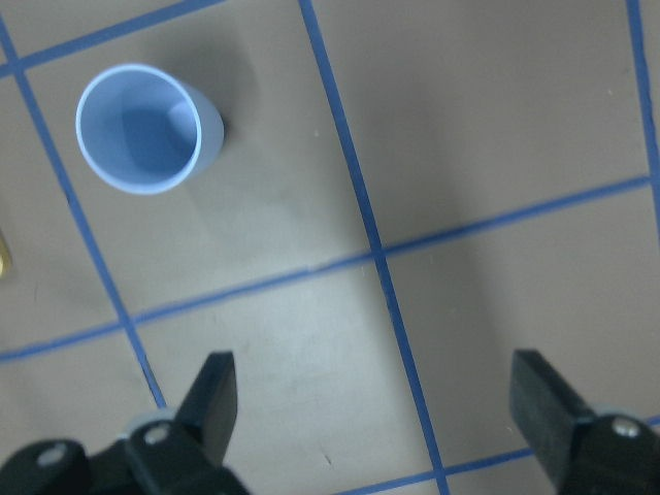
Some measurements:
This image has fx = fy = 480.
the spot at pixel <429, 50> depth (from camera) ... 38.0 cm
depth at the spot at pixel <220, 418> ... 12.7 cm
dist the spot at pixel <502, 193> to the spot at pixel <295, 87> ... 19.3 cm
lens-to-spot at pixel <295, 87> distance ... 38.8 cm
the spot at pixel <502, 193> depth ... 40.7 cm
